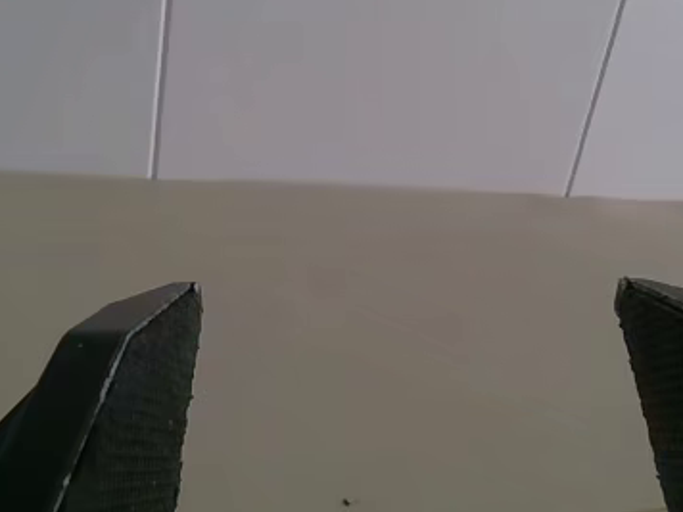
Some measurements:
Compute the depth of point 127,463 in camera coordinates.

~74 millimetres

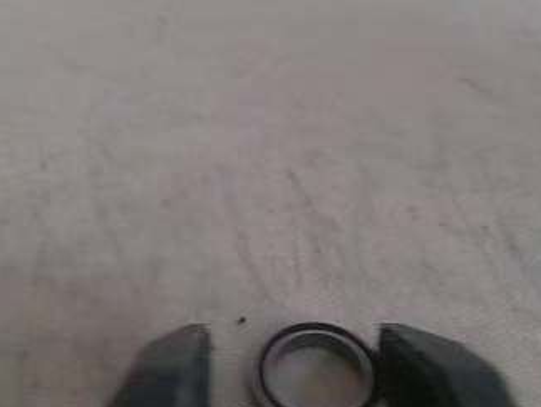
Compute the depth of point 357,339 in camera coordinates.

~102 millimetres

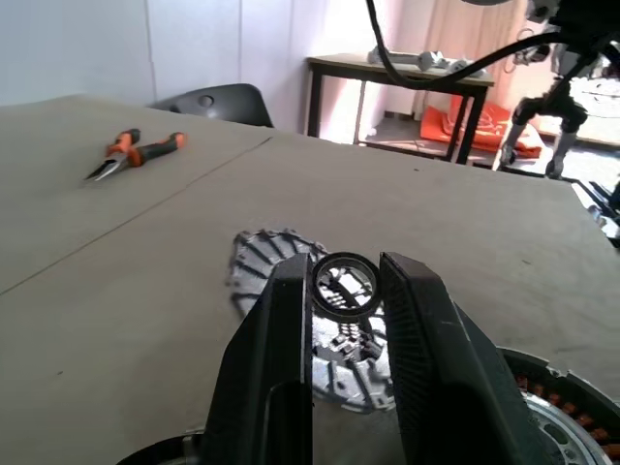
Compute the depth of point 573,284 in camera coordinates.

~281 millimetres

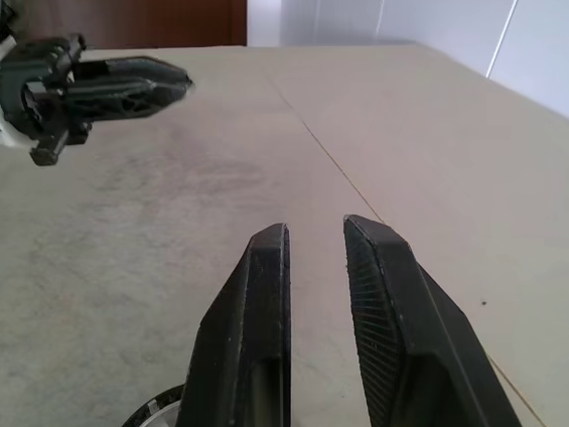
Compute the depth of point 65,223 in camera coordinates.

~315 millimetres

